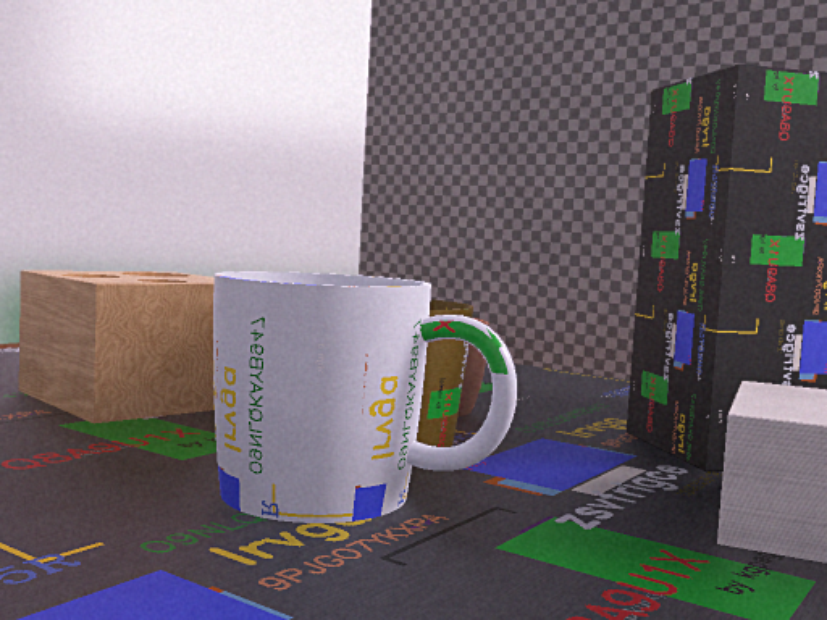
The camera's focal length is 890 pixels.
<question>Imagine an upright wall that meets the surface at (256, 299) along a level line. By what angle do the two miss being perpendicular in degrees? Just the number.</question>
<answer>90</answer>
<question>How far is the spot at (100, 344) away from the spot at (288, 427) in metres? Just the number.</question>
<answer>0.202</answer>
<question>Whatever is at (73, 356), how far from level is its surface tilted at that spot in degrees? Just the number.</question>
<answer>90</answer>
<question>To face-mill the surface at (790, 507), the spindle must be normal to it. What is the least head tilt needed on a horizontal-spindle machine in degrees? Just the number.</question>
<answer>0</answer>
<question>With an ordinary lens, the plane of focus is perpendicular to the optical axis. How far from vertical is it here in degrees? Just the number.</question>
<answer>5</answer>
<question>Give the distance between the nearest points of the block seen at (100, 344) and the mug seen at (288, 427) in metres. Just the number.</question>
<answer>0.128</answer>
